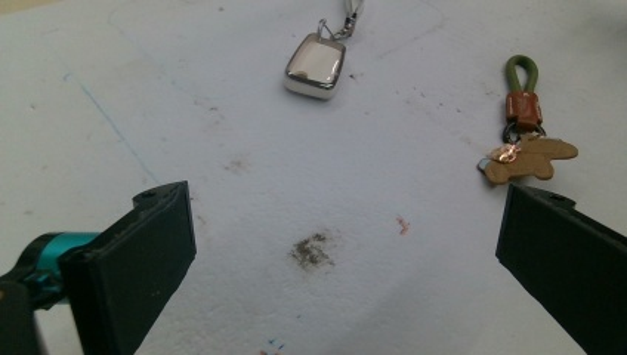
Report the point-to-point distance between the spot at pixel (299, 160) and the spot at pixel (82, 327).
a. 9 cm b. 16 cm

b

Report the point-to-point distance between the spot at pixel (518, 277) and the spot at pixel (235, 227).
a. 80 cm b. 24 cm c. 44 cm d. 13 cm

d

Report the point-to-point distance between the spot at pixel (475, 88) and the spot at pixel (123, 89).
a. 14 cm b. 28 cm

b

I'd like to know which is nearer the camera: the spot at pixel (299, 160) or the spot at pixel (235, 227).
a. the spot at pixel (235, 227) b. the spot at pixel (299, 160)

a

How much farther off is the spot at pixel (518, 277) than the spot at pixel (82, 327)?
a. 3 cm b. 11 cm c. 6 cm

a

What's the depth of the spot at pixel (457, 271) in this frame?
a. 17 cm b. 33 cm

a

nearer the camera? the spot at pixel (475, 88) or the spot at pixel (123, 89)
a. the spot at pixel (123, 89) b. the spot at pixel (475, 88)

a

